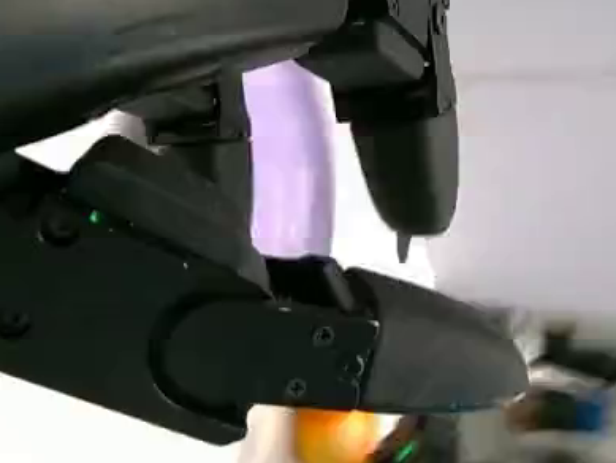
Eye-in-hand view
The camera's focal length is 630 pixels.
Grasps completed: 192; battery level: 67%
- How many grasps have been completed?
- 192 grasps have been completed.
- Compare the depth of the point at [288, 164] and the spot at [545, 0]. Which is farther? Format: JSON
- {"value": "spot at [545, 0]"}
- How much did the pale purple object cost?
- The photo can't tell me what it cost.
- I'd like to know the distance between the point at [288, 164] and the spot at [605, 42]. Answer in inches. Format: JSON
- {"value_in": 15.7}
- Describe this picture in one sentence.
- Black robotic gripper fingers fill much of the view, with a pale purple object behind them, a blurry orange item below and a bright, washed-out background.
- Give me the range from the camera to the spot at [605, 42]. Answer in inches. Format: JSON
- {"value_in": 23.2}
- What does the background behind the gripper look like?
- Bright white and pale grey, partly blurred
